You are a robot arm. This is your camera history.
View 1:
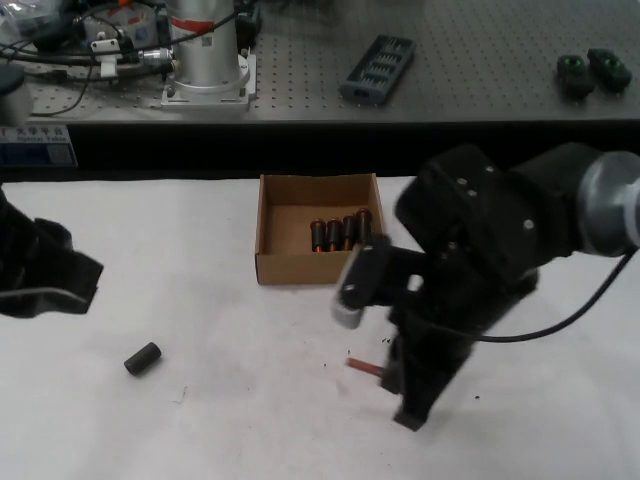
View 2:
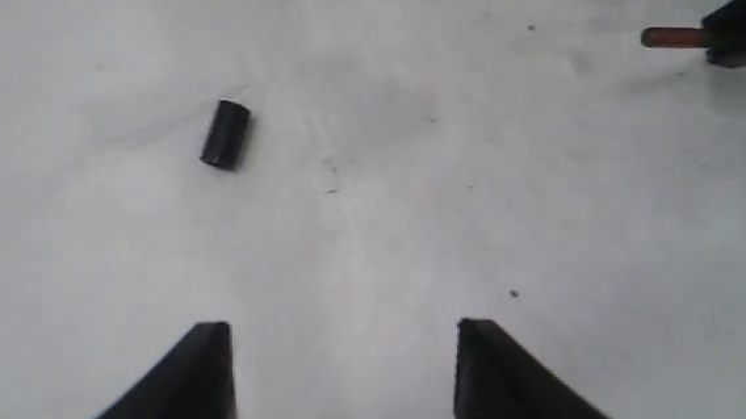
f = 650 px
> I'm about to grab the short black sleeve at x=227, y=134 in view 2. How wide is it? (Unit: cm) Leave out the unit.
2.0
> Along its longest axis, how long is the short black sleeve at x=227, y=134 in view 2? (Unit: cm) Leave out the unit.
3.5
